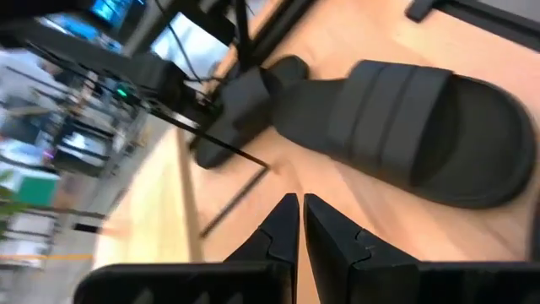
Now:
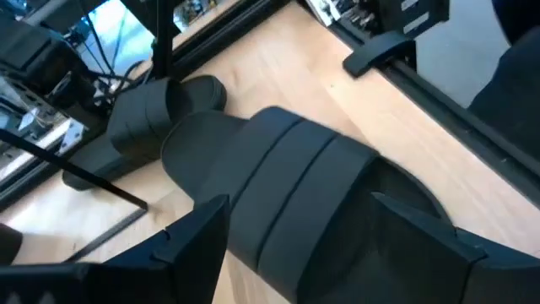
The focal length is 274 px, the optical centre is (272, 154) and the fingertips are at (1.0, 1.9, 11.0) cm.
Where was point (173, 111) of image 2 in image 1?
[270, 90]
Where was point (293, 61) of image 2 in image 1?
[358, 23]
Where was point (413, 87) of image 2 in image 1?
[473, 14]
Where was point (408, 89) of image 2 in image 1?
[469, 18]
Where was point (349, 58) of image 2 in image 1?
[410, 6]
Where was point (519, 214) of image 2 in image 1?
out of view
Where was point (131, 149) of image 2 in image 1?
[245, 125]
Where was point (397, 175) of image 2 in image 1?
[470, 83]
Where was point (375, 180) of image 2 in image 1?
[453, 90]
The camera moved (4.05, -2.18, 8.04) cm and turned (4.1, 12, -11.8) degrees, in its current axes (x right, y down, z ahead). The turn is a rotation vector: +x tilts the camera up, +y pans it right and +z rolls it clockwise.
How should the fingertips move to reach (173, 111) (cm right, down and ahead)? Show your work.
Same point in image 1: (270, 90)
Lens distortion: small
With the camera's turn undone = (270, 90) rotated by (-4.1, -12, 11.8) degrees = (224, 104)
Disparity in x = 224 - 173 = 51 px
Pixels from centre = 224 - 272 = -48 px
Depth = (focal length · move right - pixels from centre · move ahead) / disparity = (274 · 4.05 - (-48) · 8.04) / 51 = (1109.7 - (-385.92)) / 51 = 1495.62 / 51 = 29.3 cm
Right of the camera = (x - centre x) · depth / focal length = (173 - 272) · 29.3 / 274 = -10.6 cm
Down from the camera = (y - centre y) · depth / focal length = (111 - 154) · 29.3 / 274 = -4.6 cm
From the fingertips = (right, down, depth) - fingertips = (-10.6, -4.6, 29.3) - (1.0, 1.9, 11.0) = (-11.6, -6.5, 18.3) cm
Between the fingers? no
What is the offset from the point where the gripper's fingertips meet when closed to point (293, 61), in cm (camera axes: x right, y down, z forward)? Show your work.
Same point in image 1: (358, 23)
Lens distortion: small
With the camera's turn undone = (358, 23) rotated by (-4.1, -12, 11.8) degrees = (318, 65)
Disparity in x = 318 - 293 = 25 px
Pixels from centre = 318 - 272 = 46 px
Depth = (focal length · move right - pixels from centre · move ahead) / disparity = (274 · 4.05 - 46 · 8.04) / 25 = (1109.7 - 369.84) / 25 = 739.86 / 25 = 29.6 cm
Right of the camera = (x - centre x) · depth / focal length = (293 - 272) · 29.6 / 274 = 2.3 cm
Down from the camera = (y - centre y) · depth / focal length = (61 - 154) · 29.6 / 274 = -10.0 cm
From the fingertips = (right, down, depth) - fingertips = (2.3, -10.0, 29.6) - (1.0, 1.9, 11.0) = (1.3, -11.9, 18.6) cm
Between the fingers? no
